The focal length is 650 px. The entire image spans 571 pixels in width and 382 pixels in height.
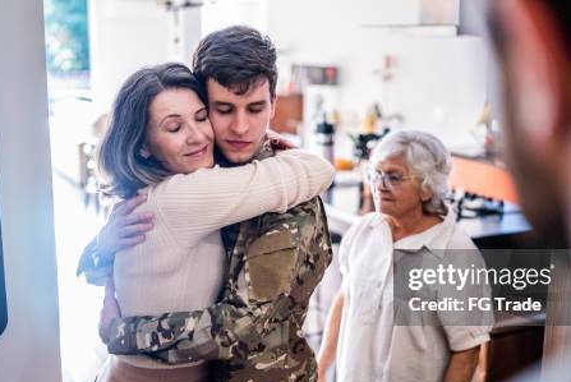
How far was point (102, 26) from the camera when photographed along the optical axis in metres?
9.05

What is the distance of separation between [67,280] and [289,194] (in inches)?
133

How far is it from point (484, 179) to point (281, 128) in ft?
14.5

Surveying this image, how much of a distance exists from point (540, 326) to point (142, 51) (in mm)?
7999

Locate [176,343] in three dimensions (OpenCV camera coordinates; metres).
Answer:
(-0.18, 0.25, 1.06)

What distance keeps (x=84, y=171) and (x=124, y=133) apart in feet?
9.49

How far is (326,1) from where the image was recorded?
6996 mm

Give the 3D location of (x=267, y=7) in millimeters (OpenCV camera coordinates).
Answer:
(-221, -2305, 8154)

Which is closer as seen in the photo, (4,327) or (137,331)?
(137,331)

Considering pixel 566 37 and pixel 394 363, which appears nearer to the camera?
pixel 566 37

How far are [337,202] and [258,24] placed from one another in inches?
226

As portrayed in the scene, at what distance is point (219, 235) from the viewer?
118cm

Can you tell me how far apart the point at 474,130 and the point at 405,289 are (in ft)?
10.4

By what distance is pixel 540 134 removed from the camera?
29cm

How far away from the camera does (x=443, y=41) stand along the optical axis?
5.25 metres

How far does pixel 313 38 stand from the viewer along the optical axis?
7.32 m

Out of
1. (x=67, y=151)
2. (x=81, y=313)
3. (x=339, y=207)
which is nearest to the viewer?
(x=339, y=207)

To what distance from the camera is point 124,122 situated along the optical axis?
3.71 feet

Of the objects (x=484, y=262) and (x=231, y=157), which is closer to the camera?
(x=231, y=157)

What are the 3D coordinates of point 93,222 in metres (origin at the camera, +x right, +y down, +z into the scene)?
(-1.61, 0.27, 5.53)

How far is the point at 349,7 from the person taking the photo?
6625 millimetres

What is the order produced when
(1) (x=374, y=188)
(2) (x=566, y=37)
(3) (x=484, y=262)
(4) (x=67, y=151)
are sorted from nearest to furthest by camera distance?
(2) (x=566, y=37), (3) (x=484, y=262), (1) (x=374, y=188), (4) (x=67, y=151)

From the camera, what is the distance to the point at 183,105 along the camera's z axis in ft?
3.66
